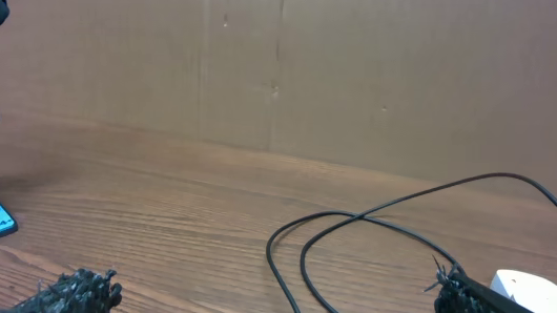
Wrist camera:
**Question:** Estimate the true distance between point 430,2 and point 450,66.
Options: 18.8 cm | 10.3 cm
**Answer:** 10.3 cm

**Question:** Please verify whether the lens is less than 40 cm from the cardboard wall at pixel 290,62.
Options: No | Yes
**Answer:** No

**Question:** Need depth of point 498,189 from the camera.
Options: 16.8 cm | 8.9 cm | 59.1 cm | 31.5 cm
**Answer:** 59.1 cm

**Question:** Verify: point 235,22 has smaller depth from the camera than point 21,213.
Options: No | Yes
**Answer:** No

**Question:** what depth is point 450,66 at
Options: 37.7 cm | 54.6 cm | 79.2 cm
**Answer:** 54.6 cm

